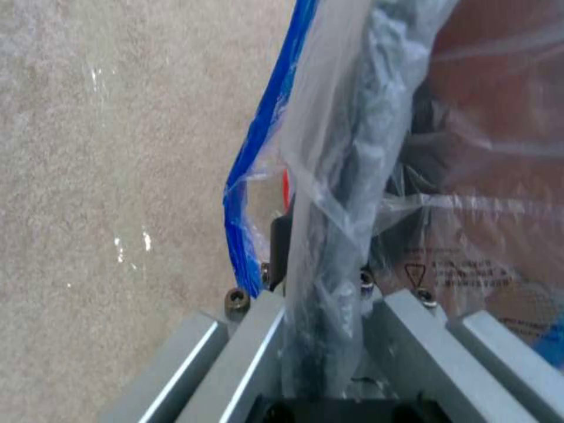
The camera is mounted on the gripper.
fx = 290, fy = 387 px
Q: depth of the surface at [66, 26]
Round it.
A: 13in or so.
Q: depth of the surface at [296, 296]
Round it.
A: 3in or so.
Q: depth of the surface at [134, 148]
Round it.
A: 14in or so.
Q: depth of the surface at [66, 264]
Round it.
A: 14in or so.
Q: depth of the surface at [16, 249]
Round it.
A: 13in or so.
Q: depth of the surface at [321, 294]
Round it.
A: 3in or so.
